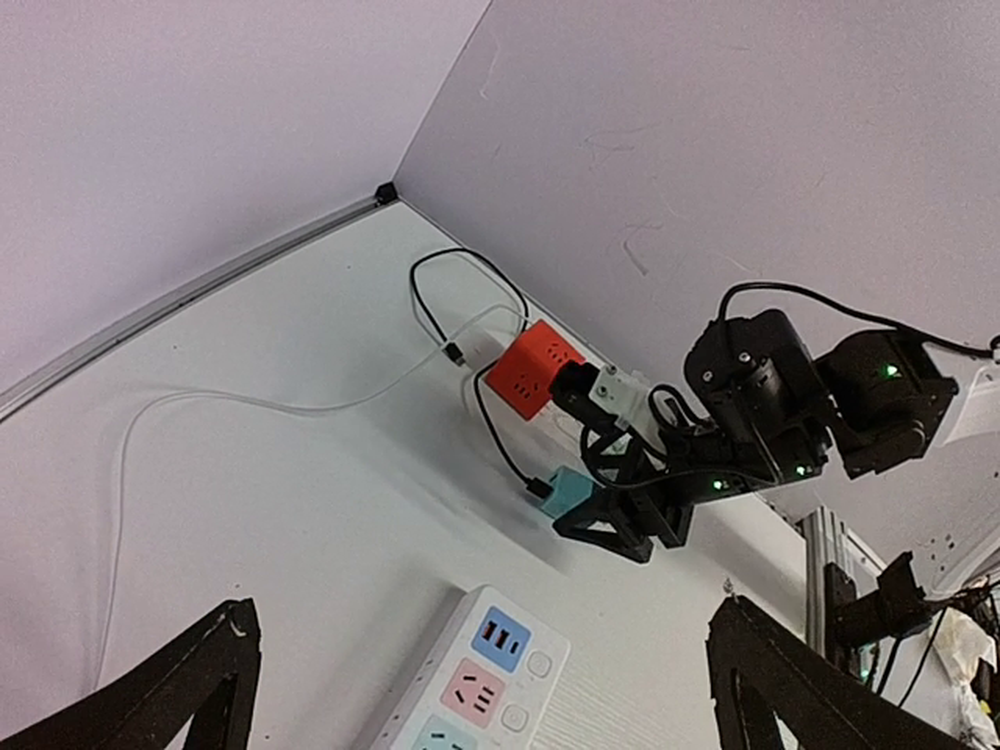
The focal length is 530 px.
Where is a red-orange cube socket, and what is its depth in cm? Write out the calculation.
Pixel: (522, 375)
Opposite edges: (505, 399), (563, 338)
Apparent size = sqrt((563 - 505)^2 + (399 - 338)^2) = 84 px
Physical size: about 7.8 cm
Distance from the camera = focal length * physical size / apparent size = 530 * 7.8 / 84 = 49.2 cm
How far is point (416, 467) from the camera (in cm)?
39.7
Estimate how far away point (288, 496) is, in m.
0.329
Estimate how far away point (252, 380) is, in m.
0.371
